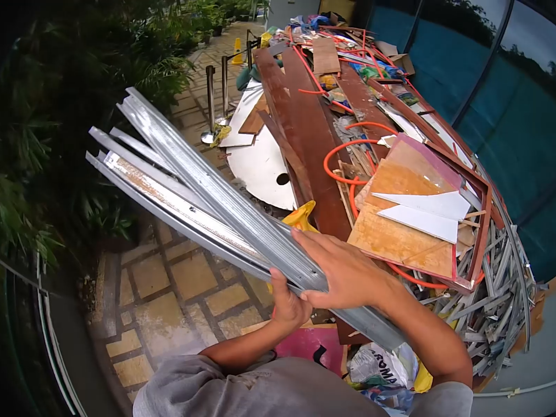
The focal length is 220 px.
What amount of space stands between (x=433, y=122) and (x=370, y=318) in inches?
85.38

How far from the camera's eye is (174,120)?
253.8cm

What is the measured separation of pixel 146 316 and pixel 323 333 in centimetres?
125.6

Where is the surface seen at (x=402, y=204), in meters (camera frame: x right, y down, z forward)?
(0.571, -0.018, 0.865)

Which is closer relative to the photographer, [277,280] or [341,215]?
[277,280]

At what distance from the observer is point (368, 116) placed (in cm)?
129.8

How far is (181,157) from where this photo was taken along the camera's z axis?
1.068 ft

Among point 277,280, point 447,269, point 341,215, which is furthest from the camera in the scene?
point 341,215

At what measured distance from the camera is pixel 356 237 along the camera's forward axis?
0.859 meters

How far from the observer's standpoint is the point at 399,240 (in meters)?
0.814

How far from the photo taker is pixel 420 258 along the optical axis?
2.368ft

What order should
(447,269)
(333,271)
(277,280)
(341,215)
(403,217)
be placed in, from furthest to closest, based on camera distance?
(341,215) > (403,217) > (447,269) > (277,280) > (333,271)

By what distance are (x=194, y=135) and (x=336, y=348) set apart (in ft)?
8.520

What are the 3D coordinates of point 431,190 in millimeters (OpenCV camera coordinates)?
(774, -95, 877)

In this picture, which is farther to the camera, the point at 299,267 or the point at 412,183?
the point at 412,183

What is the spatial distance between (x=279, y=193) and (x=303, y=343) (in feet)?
3.774

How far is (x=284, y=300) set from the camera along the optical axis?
333 mm

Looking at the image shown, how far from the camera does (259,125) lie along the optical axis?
7.255 ft

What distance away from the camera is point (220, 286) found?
139.6cm

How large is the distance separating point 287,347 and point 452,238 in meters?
1.144

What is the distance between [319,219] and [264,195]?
0.685 meters

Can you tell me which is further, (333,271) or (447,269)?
(447,269)

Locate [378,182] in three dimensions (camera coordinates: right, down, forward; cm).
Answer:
(48.0, -12.6, 94.2)
